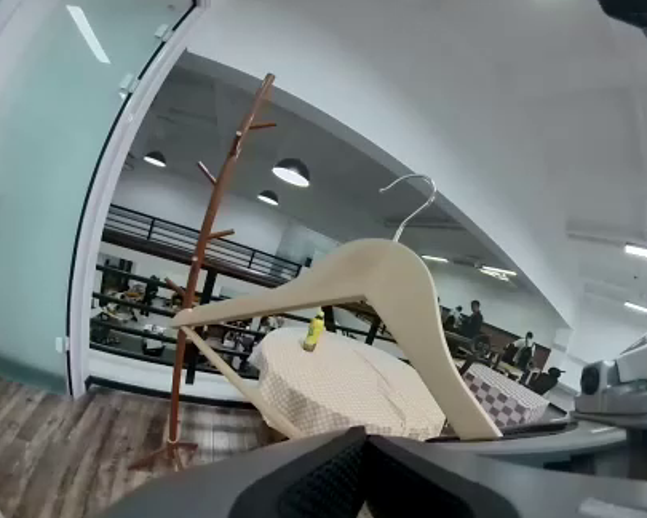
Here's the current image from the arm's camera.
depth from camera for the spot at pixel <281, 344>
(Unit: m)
Approximately 1.189 m.
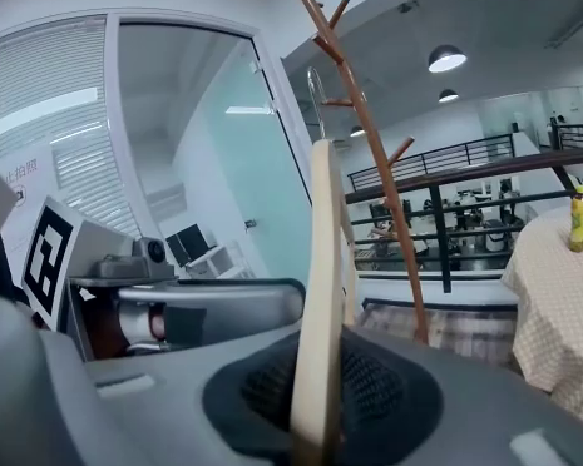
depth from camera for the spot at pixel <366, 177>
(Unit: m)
Approximately 6.586 m.
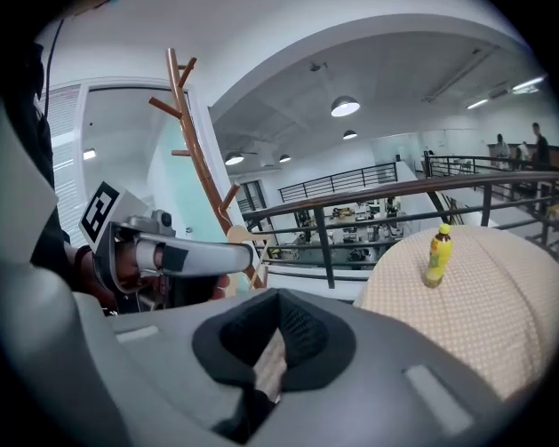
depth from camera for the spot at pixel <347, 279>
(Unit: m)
Approximately 1.139 m.
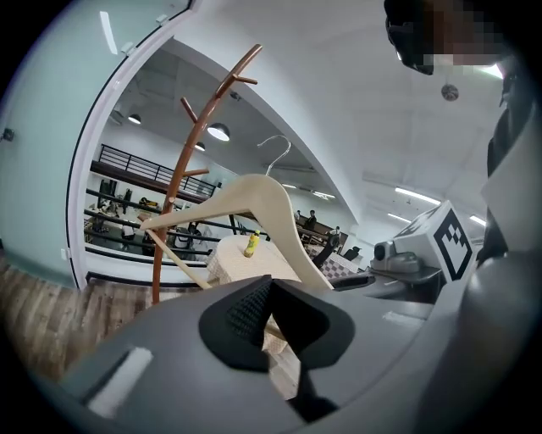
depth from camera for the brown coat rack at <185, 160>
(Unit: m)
Approximately 0.355 m.
